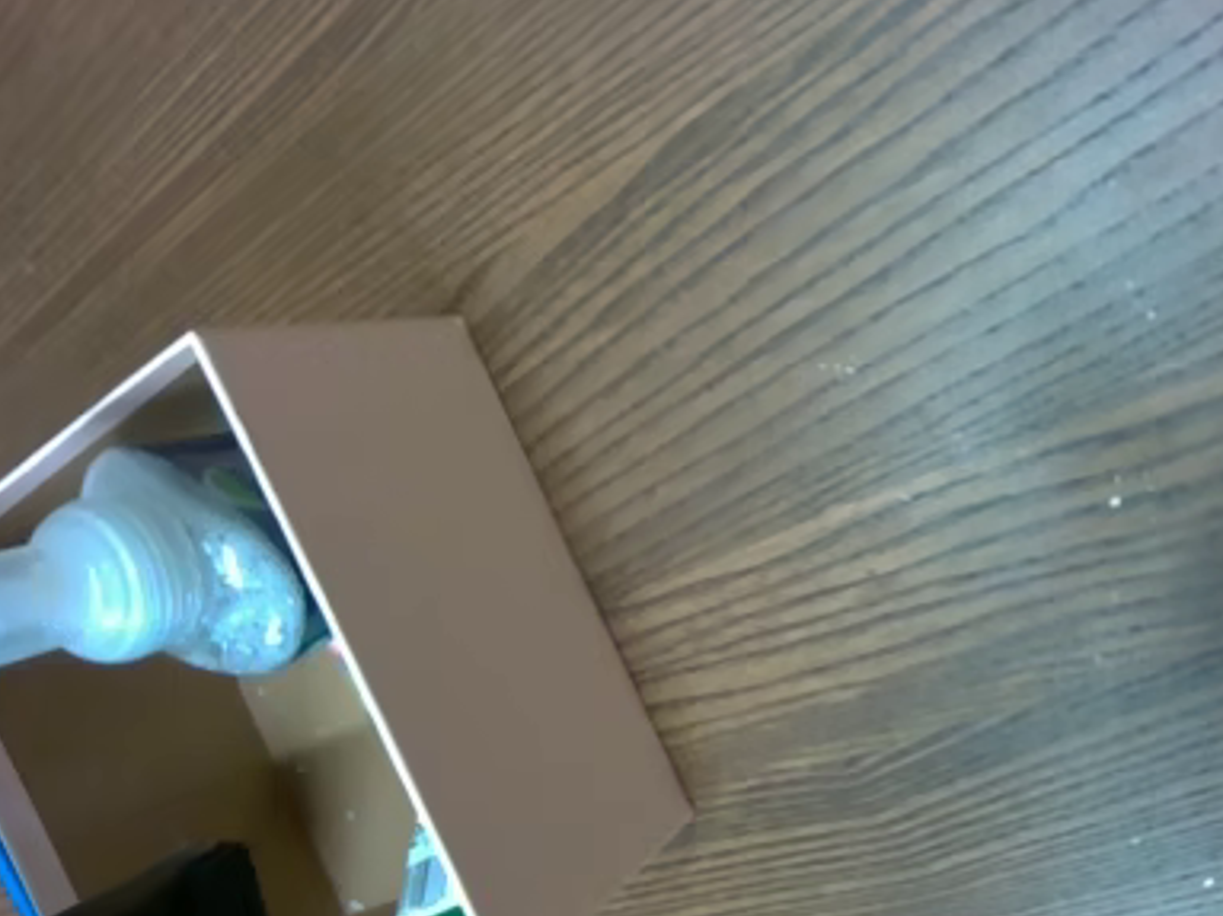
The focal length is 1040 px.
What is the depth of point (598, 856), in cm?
30.1
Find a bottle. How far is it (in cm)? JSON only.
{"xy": [148, 576], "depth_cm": 25.5}
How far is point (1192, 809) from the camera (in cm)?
28.1
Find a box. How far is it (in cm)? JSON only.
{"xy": [451, 722], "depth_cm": 27.4}
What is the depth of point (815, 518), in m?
0.310
